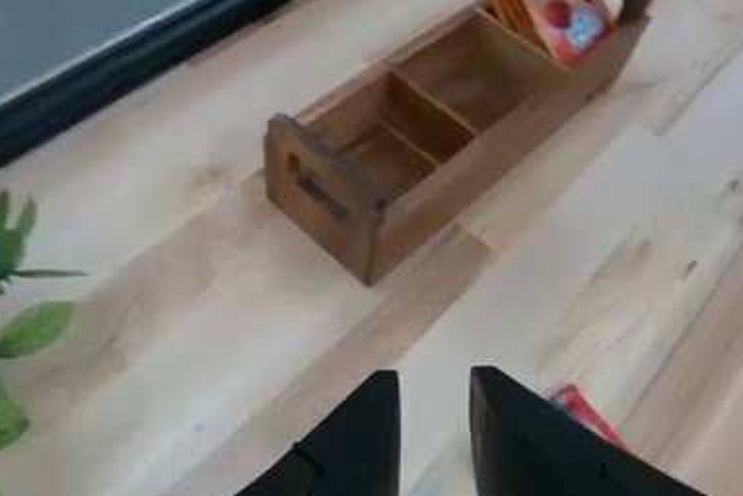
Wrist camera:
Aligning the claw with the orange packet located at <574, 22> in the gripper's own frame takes 10.3 centimeters right and 7.8 centimeters up.
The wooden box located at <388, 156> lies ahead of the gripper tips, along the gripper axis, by 26.4 centimeters.
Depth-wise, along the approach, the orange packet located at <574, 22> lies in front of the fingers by 30.5 centimeters.
